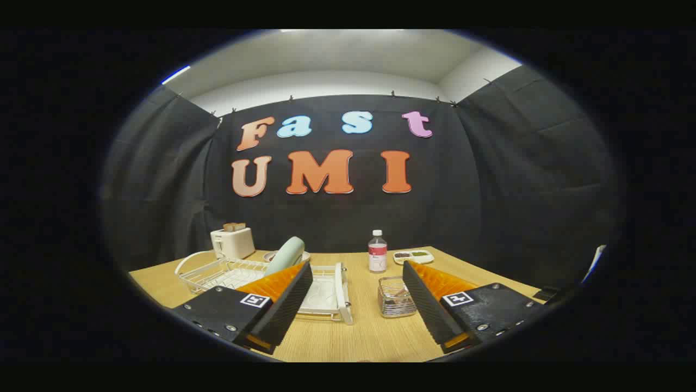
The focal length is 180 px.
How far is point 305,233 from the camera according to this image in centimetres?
88.6

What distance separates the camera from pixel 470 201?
2.872 ft

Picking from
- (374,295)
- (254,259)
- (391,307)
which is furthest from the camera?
(254,259)

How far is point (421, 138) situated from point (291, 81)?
3.978ft

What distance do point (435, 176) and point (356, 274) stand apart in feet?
2.360

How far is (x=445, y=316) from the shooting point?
2.29 inches

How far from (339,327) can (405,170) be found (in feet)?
2.810

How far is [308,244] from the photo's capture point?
2.894 ft

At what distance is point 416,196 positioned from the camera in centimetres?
89.9

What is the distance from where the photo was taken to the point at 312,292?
42.2 cm

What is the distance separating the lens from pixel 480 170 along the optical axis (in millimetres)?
849

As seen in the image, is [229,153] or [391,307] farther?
[229,153]

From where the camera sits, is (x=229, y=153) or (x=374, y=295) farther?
(x=229, y=153)

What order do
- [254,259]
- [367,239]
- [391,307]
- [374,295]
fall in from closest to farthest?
[391,307] → [374,295] → [254,259] → [367,239]

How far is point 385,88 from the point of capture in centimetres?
115.1

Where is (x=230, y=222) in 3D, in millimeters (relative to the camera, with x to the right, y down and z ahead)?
(-728, 132, 890)

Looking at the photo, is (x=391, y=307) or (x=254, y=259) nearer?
(x=391, y=307)

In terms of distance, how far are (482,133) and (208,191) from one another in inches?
70.08

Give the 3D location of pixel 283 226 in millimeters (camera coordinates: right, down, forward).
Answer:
(-361, 139, 889)

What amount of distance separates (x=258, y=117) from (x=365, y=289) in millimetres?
1235

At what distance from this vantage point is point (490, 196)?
791mm

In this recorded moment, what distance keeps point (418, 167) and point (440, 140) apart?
27.7cm

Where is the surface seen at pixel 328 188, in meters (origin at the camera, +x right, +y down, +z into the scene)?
(-0.117, -0.085, 0.898)
